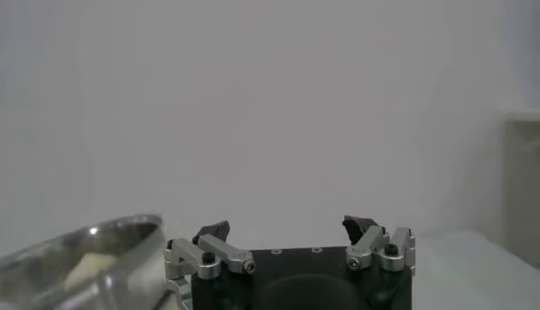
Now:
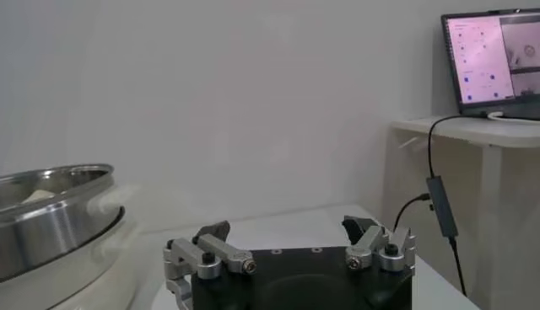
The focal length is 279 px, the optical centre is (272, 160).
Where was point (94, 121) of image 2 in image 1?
[143, 163]
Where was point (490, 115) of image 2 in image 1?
out of view
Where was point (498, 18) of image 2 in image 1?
out of view
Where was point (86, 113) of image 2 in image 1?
[135, 155]
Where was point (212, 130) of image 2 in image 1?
[271, 157]
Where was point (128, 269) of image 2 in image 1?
out of view
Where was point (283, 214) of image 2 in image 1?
hidden
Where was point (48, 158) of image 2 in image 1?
[103, 208]
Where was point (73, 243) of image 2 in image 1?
out of view
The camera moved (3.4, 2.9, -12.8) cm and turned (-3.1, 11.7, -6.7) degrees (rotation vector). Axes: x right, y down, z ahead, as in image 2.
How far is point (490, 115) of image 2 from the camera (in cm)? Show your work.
Match in image 1: out of view, so can't triangulate
Depth by eye ~ 64.4 cm
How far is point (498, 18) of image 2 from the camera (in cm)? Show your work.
Match in image 1: out of view, so can't triangulate
Depth by eye ~ 73.0 cm
